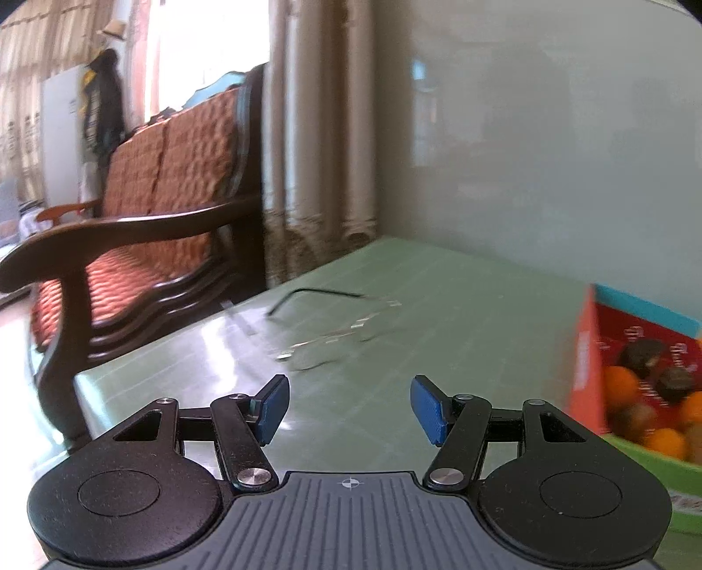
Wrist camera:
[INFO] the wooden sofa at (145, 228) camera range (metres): 0.467
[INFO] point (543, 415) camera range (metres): 0.082
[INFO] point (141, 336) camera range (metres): 0.542
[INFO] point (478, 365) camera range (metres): 0.258
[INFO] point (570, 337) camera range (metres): 0.290
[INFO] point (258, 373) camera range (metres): 0.247
